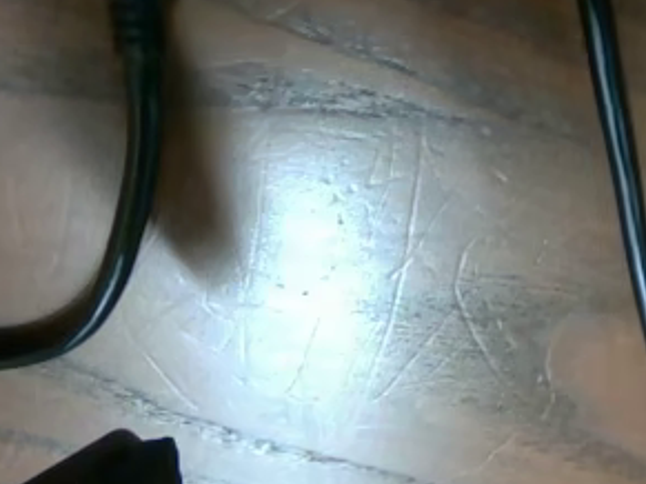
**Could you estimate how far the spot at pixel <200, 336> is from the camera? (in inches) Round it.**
5 in.

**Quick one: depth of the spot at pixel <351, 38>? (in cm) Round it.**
10 cm.

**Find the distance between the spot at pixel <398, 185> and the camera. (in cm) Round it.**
11 cm.

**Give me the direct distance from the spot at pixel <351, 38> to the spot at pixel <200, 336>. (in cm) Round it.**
6 cm.

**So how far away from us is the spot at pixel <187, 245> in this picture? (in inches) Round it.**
5 in.

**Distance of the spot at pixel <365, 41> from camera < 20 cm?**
Yep.

